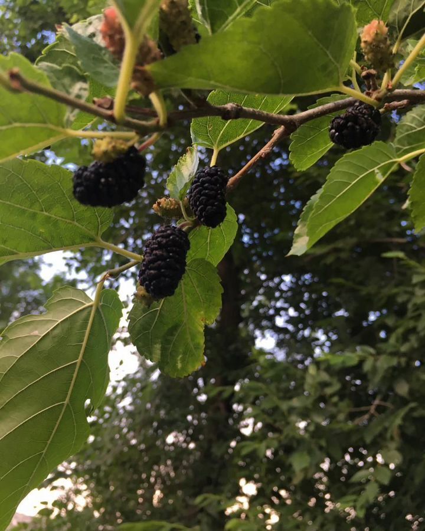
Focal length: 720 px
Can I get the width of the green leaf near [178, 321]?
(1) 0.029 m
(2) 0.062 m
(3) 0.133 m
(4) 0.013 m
(1) 0.029 m

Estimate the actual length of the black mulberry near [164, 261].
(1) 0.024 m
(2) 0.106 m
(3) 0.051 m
(1) 0.024 m

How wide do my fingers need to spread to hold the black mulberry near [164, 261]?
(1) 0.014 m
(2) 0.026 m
(1) 0.014 m

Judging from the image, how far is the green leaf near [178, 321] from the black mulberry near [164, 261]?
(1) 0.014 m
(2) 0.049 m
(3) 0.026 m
(2) 0.049 m

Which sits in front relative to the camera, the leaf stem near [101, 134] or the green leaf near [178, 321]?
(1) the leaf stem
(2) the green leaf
(1) the leaf stem

